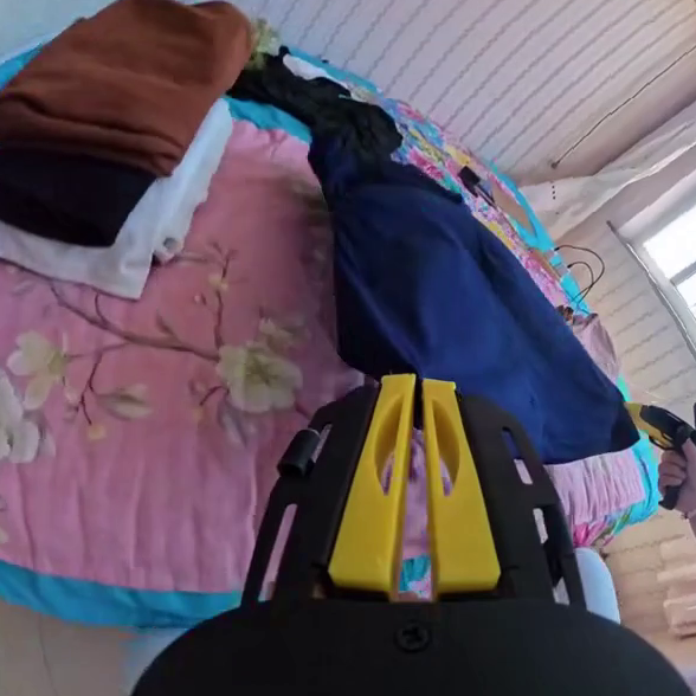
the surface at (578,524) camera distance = 533 mm
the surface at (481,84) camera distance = 1544 mm
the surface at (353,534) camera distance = 67 mm
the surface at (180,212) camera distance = 400 mm
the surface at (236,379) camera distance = 383 mm
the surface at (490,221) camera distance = 1188 mm
